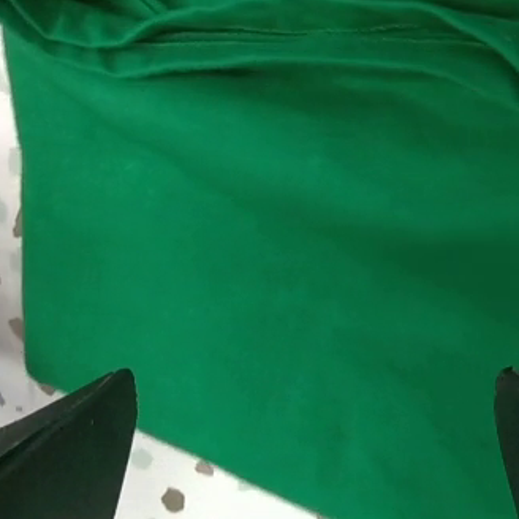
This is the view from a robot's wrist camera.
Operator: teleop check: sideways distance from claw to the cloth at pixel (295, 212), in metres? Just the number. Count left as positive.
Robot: 0.007
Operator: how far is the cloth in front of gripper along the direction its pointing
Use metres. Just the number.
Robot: 0.074
